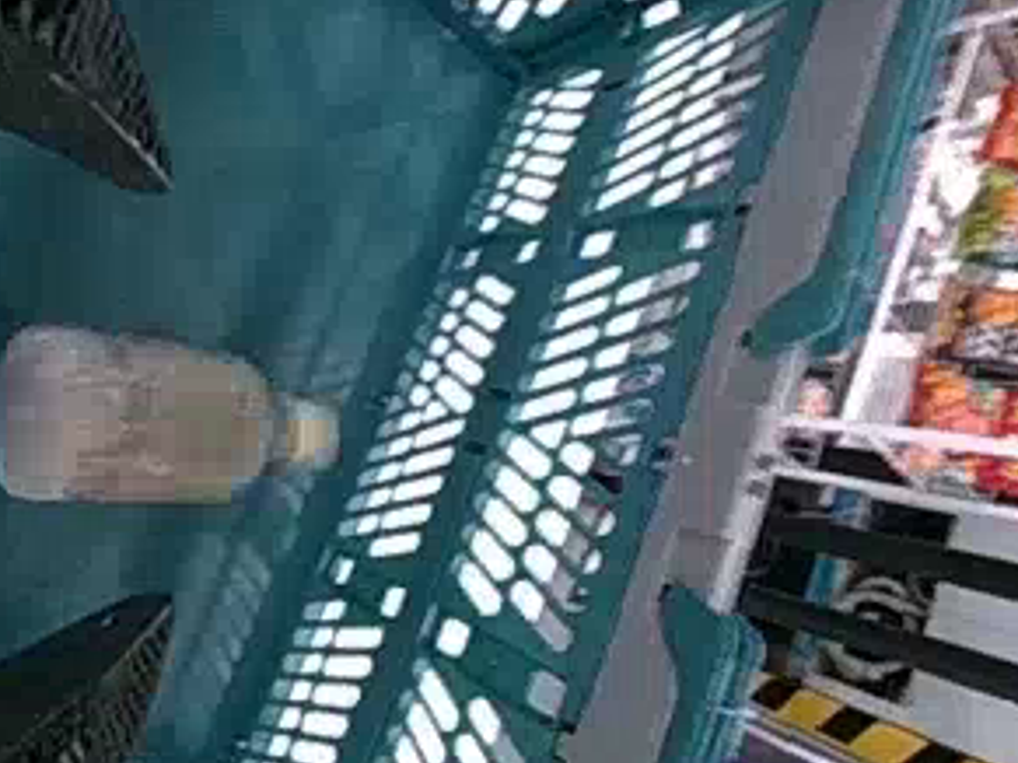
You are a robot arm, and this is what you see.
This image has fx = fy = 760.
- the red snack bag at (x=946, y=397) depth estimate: 108.8cm.
